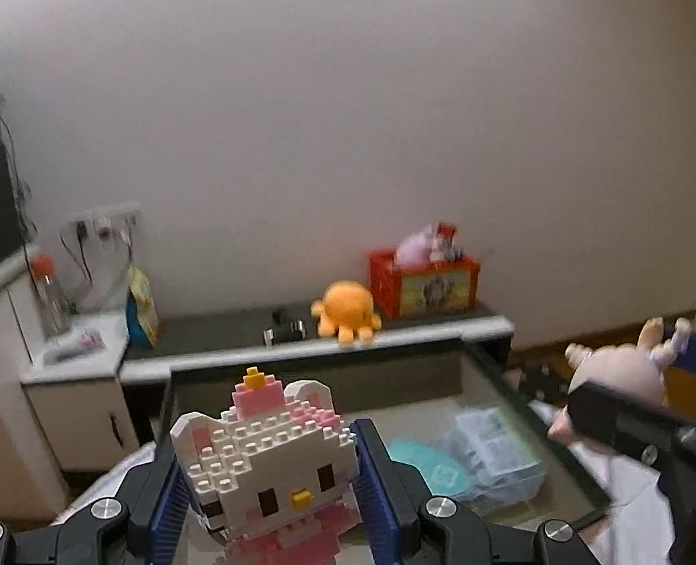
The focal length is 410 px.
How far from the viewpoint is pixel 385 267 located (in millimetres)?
1257

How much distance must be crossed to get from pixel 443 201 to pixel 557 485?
4.183 ft

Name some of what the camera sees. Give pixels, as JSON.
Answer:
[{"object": "clear packet", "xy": [498, 451]}]

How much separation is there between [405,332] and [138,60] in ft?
3.71

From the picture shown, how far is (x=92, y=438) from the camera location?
0.92 meters

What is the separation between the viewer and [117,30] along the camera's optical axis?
0.93 meters

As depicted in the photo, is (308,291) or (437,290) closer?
(437,290)

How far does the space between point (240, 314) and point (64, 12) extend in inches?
46.21

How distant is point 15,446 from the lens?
0.71 m

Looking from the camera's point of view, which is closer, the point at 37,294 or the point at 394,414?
the point at 394,414

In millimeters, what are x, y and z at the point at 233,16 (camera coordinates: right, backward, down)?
(-298, -1024, -818)

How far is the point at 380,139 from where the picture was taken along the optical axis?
4.218 feet

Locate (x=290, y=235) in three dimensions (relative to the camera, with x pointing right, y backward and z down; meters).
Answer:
(-0.180, -1.298, -0.150)

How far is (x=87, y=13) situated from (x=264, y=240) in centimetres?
96.0

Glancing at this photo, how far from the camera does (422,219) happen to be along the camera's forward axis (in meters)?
1.42

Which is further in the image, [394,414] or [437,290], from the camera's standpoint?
[437,290]

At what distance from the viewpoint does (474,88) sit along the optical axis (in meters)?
1.32

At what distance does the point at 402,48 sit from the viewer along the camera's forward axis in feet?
3.96
